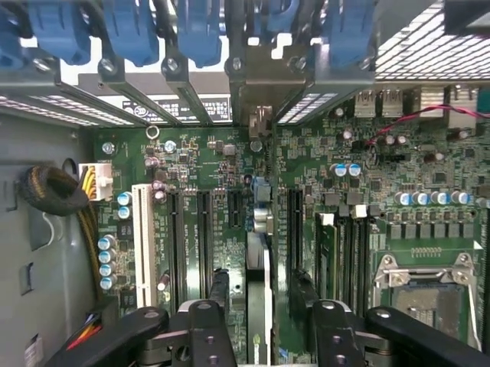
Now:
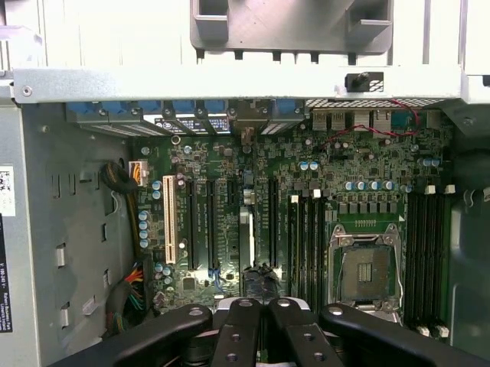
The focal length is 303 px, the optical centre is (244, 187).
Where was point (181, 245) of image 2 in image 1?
[160, 286]
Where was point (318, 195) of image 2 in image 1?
[363, 213]
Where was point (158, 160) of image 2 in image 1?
[127, 162]
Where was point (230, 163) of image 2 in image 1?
[231, 166]
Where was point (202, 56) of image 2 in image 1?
hidden
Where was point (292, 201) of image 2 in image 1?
[325, 222]
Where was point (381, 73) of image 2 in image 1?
out of view
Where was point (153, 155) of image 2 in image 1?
[120, 154]
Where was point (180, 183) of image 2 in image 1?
[158, 195]
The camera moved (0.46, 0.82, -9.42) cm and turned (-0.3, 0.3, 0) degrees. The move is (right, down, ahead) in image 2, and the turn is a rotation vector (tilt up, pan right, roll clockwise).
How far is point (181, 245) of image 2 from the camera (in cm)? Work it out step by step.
In image 1: (160, 286)
Lens distortion: small
With the camera's turn undone = (160, 286) rotated by (0.3, -0.3, 0) degrees = (158, 284)
Disparity in y = 284 − 245 = 39 px
Pixels from centre = 284 − 187 = 97 px
Depth = (focal length × move down − pixels from centre × move ahead) / disparity = (303 × 0.82 − 97 × (-9.42)) / 39 = (248.46 − (-913.74)) / 39 = 1162.2 / 39 = 29.8 cm
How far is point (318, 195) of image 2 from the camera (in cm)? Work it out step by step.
In image 1: (363, 213)
Lens distortion: small
With the camera's turn undone = (363, 213) rotated by (0.3, -0.3, 0) degrees = (361, 211)
Disparity in x = 361 − 318 = 43 px
Pixels from centre = 361 − 244 = 117 px
Depth = (focal length × move right − pixels from centre × move ahead) / disparity = (303 × 0.46 − 117 × (-9.42)) / 43 = (139.38 − (-1102.14)) / 43 = 1241.52 / 43 = 28.9 cm
